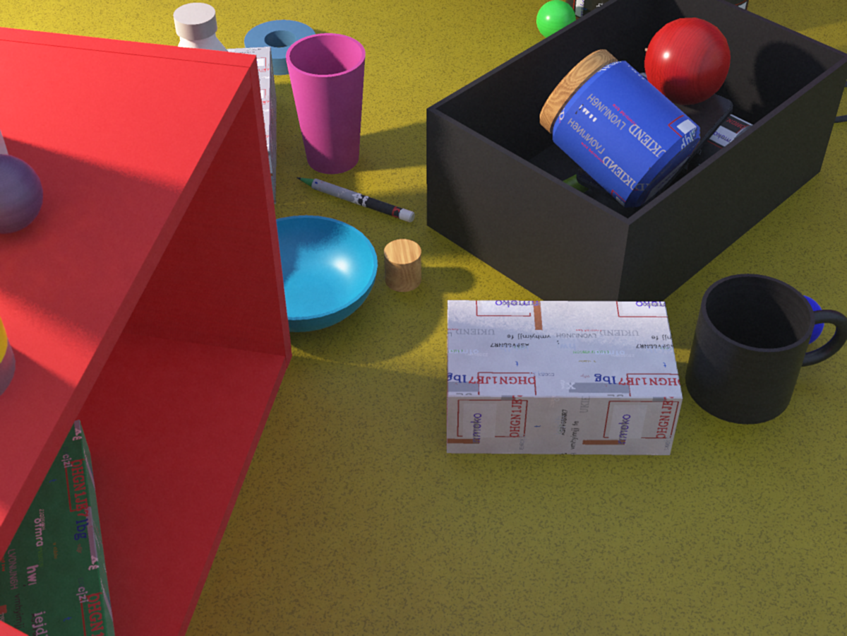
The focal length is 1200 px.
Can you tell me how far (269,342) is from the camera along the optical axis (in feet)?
2.92

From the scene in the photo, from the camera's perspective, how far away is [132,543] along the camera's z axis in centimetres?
77.8

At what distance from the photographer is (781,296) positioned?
0.87 metres

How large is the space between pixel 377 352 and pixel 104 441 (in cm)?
21.3

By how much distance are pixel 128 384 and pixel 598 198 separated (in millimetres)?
432

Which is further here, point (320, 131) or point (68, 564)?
point (320, 131)

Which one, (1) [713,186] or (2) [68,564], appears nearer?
(2) [68,564]

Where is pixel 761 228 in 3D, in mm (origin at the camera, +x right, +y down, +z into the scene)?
(288, -76, 1018)

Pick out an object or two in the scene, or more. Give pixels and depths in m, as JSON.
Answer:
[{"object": "mug", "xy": [758, 323], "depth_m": 0.893}, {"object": "jar", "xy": [619, 128], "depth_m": 0.896}]

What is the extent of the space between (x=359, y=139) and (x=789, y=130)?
36.8 centimetres

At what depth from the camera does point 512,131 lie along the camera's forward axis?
1.04 meters

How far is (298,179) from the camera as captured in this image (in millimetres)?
1068

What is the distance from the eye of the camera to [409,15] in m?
1.26

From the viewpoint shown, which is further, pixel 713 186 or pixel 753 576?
pixel 713 186

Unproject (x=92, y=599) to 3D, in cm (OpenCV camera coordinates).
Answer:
(-19.5, 16.6, 70.6)

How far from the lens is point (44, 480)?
76.8cm

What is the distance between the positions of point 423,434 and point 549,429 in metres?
0.09

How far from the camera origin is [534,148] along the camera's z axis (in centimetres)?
107.9
